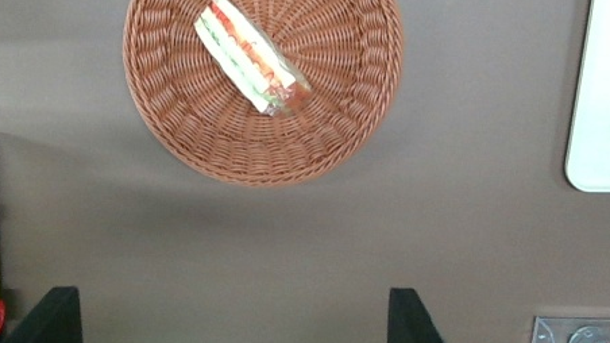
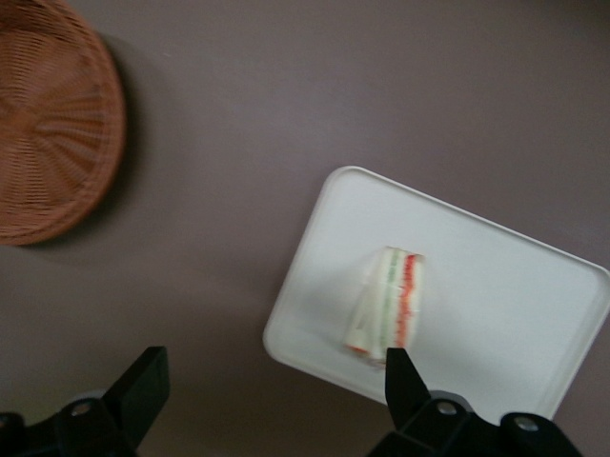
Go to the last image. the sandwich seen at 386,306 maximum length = 6 in
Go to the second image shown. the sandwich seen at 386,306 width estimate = 3 in
